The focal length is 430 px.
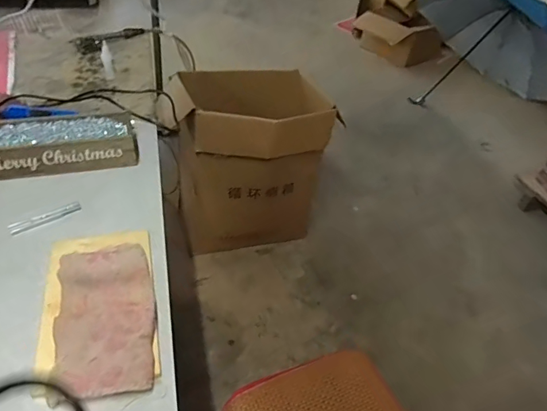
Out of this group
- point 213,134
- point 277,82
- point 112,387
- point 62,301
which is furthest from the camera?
point 277,82

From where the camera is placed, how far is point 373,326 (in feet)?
4.841

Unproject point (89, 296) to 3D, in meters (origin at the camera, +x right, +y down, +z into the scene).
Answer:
(-0.250, 0.123, 0.565)

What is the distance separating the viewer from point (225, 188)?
1436mm

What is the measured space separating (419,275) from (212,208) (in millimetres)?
758

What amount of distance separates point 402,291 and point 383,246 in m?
0.370

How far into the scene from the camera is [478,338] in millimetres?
1401

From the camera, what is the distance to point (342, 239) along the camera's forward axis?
182.3cm

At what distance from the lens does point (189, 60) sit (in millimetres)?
1544

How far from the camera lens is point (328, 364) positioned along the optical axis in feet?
2.556

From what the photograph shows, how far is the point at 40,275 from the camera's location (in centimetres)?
60.9

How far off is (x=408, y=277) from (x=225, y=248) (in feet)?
2.188

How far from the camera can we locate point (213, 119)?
4.235ft

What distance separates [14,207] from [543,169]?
214.9 centimetres

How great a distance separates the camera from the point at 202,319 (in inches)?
56.26

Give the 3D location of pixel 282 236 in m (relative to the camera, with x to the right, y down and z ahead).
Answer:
(0.033, 0.122, 1.691)

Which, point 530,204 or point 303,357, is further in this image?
point 530,204

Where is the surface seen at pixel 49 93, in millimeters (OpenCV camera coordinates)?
(-559, -279, 1049)

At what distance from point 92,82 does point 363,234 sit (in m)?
1.264

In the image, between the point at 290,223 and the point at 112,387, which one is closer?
the point at 112,387

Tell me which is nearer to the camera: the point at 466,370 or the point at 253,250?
the point at 466,370

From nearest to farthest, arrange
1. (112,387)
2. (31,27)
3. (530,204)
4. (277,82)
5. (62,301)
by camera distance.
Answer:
(112,387), (62,301), (277,82), (31,27), (530,204)

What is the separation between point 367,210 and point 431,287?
500 millimetres
